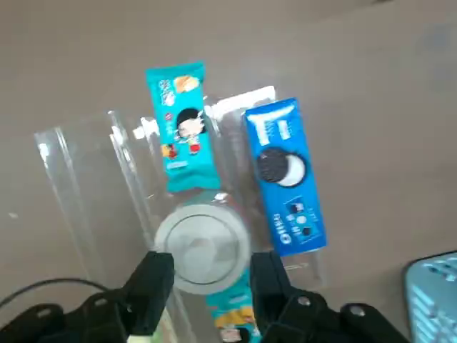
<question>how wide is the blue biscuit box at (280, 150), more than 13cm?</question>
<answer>No</answer>
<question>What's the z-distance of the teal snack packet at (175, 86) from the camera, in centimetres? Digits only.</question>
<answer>25.9</answer>
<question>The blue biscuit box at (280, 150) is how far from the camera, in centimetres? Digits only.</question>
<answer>30.7</answer>
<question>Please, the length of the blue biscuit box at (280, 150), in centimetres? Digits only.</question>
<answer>17.2</answer>
